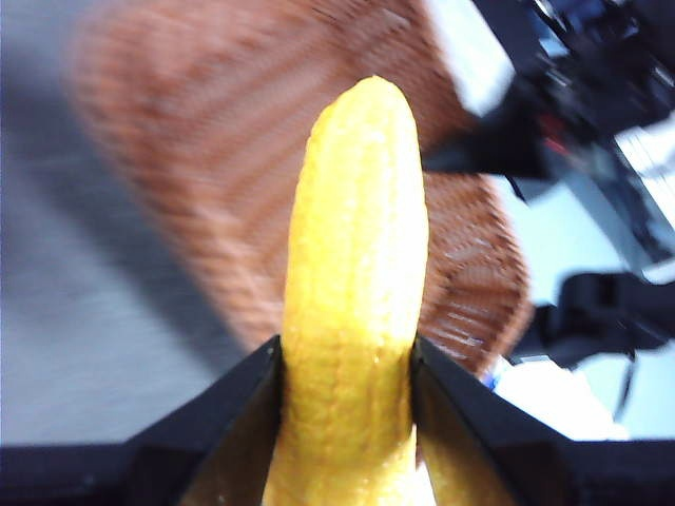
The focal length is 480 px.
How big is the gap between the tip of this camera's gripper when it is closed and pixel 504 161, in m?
0.22

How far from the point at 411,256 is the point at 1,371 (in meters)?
0.25

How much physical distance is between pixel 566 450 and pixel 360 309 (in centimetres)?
5.1

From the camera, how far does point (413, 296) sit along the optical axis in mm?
113

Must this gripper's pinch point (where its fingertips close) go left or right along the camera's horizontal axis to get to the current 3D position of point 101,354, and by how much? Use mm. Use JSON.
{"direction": "left", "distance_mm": 146}

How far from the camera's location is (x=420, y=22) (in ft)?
1.14

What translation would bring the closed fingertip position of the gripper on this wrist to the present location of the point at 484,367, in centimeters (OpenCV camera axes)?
(10.5, 5.9, 22.9)

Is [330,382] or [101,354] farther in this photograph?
[101,354]

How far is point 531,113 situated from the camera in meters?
0.30

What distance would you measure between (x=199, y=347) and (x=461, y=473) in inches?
10.68

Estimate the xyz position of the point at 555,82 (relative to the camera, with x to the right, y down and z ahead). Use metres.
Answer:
(0.130, -0.106, 0.299)

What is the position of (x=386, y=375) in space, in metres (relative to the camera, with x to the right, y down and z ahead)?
(0.009, 0.027, 0.106)

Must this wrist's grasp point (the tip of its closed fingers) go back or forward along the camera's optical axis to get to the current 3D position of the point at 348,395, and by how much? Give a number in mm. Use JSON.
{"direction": "back", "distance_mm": 29}

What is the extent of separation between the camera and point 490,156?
1.011ft

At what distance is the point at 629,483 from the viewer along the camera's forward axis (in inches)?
2.46

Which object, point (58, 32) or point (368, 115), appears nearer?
point (368, 115)

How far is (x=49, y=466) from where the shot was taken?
67 mm

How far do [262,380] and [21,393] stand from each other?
0.24m

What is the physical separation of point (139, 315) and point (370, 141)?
0.25 m

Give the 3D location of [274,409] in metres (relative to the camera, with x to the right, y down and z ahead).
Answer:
(-0.015, 0.033, 0.102)

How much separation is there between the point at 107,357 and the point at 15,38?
0.663 feet

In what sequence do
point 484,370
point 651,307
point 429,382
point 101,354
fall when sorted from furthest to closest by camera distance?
point 651,307, point 484,370, point 101,354, point 429,382

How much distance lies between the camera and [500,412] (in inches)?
3.06

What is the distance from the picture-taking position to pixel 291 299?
0.11 metres

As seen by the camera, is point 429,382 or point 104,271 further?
point 104,271

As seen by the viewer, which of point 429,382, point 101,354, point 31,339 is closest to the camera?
point 429,382

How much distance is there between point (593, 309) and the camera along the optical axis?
1.489 ft
